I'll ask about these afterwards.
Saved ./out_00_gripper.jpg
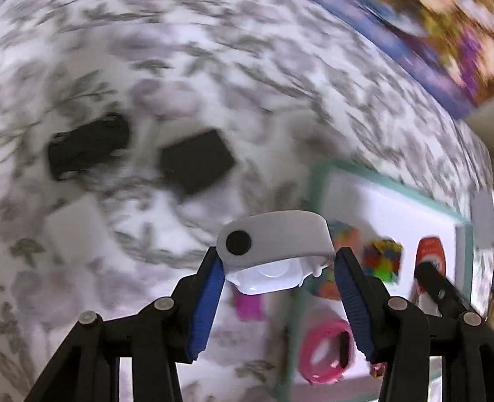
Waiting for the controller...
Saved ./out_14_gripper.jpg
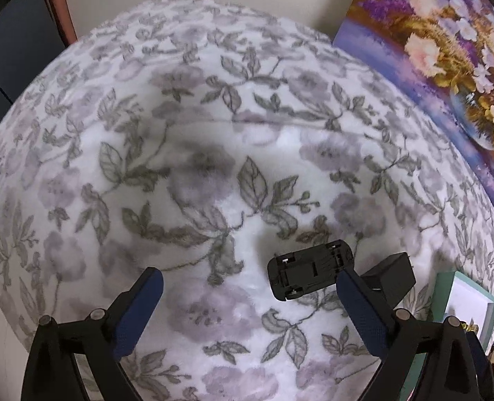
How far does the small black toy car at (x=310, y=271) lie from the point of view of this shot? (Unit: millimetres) I'd say 146mm.
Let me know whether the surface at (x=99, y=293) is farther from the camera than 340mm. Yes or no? No
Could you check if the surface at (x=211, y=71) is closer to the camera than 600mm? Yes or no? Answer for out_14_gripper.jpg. Yes
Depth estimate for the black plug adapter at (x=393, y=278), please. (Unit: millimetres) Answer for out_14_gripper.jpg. The camera is 146mm from the black plug adapter at (x=393, y=278).
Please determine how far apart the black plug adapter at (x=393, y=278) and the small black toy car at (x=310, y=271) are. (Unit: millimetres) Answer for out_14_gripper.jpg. My estimate is 84mm.
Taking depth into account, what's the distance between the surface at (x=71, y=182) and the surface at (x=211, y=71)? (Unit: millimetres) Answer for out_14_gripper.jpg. Around 209mm.
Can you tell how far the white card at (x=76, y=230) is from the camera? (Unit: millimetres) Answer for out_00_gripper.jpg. Roughly 171mm from the viewpoint.
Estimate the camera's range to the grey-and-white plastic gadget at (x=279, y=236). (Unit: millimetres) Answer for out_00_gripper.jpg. The camera is 96mm from the grey-and-white plastic gadget at (x=279, y=236).
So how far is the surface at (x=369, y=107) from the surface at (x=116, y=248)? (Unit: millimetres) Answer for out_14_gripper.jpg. My estimate is 342mm.
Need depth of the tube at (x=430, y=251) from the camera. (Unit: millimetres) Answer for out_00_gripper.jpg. Around 170mm.
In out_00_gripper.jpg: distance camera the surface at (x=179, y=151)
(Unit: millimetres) About 182mm.
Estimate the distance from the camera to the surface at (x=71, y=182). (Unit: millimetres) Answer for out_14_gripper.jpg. I'd say 167mm.
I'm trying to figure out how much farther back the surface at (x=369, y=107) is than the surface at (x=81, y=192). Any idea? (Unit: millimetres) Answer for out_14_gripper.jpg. My estimate is 76mm.
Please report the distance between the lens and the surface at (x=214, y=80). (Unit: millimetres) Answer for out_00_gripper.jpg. I'd say 233mm.
